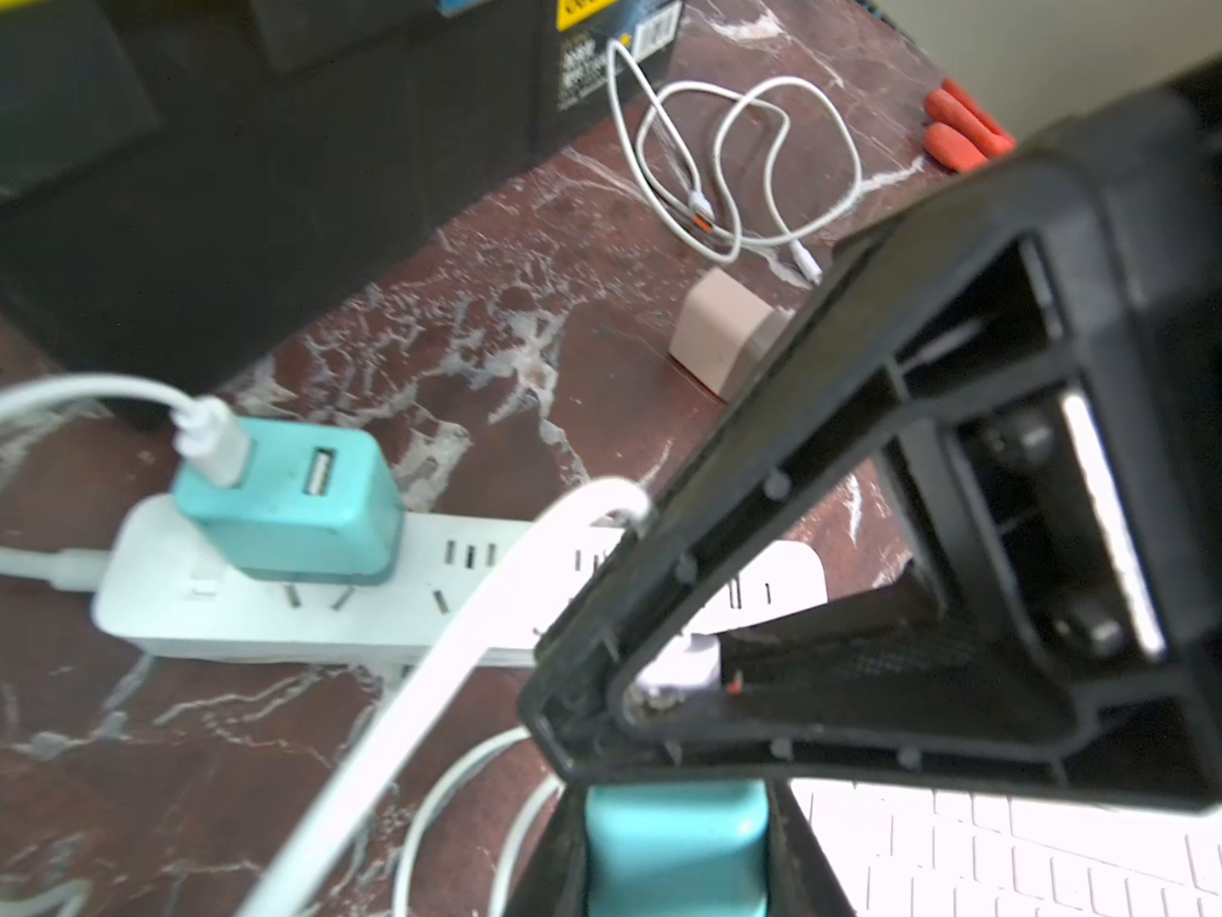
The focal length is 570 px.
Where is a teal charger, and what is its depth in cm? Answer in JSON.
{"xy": [311, 518], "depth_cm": 13.5}
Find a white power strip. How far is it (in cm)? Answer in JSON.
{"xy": [175, 600], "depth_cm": 16.1}
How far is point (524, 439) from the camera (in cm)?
23.7
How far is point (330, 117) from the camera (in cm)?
17.9
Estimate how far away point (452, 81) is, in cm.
21.4
